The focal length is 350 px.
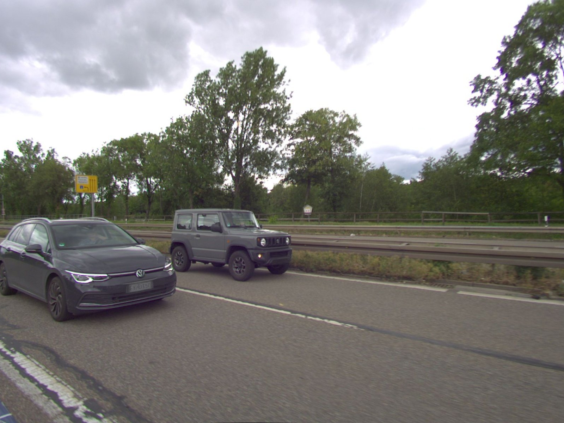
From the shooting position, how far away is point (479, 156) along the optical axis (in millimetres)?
27251

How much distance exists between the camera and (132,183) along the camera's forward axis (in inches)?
2362

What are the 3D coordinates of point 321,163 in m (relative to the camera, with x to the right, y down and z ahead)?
(3.46, -4.16, 31.88)

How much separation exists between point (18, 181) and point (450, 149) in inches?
2975

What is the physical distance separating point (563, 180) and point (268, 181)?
24.8 meters

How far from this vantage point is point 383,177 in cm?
3748

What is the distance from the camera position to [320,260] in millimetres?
9311

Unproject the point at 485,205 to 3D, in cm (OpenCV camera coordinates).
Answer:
(1774, -53, 3225)

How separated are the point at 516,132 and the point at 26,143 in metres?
77.3

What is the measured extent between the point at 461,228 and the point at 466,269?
15775mm

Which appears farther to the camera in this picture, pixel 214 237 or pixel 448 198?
pixel 448 198

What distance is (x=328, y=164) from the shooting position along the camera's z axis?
33.0 meters

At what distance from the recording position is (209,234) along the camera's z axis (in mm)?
8896

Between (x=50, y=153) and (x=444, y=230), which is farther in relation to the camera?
(x=50, y=153)

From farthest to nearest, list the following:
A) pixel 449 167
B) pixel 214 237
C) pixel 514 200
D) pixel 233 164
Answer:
pixel 233 164
pixel 449 167
pixel 514 200
pixel 214 237

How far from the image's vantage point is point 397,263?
8.79m

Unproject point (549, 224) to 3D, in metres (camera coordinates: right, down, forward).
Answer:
(17.36, 0.80, 24.40)

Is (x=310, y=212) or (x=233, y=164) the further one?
(x=233, y=164)

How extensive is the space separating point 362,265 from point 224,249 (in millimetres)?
3574

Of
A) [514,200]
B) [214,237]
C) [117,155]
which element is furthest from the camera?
[117,155]

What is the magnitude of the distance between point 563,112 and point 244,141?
101ft

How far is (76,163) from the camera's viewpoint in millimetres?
67587

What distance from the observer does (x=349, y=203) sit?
1538 inches
